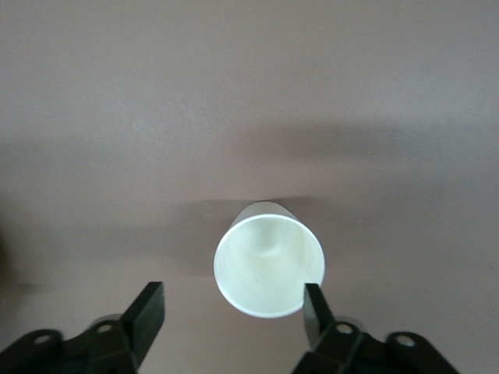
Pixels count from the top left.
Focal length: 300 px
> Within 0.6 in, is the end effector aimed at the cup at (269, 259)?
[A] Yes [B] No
B
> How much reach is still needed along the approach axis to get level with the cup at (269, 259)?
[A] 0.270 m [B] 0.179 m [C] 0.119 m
C
